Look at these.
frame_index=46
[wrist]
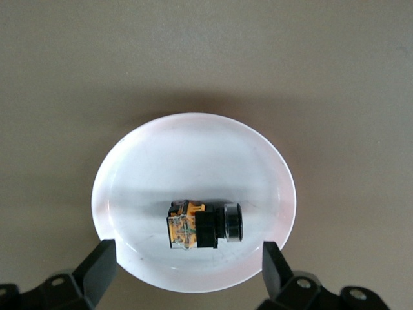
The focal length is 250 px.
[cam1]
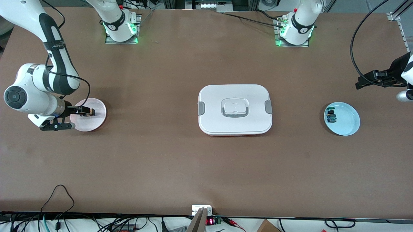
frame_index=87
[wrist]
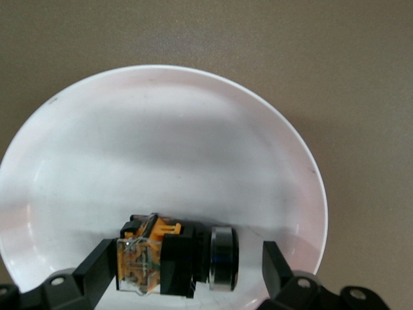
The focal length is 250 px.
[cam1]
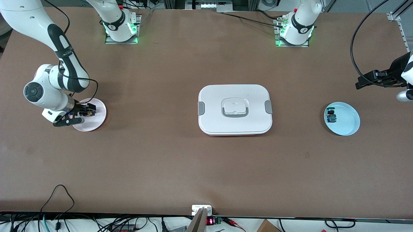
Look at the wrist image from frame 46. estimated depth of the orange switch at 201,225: 21.8 cm
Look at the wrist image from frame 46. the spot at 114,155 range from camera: 21.1 cm
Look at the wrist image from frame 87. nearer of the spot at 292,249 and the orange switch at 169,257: the orange switch at 169,257
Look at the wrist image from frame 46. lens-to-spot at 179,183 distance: 23.8 cm
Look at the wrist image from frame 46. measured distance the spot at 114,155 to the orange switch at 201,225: 9.6 cm
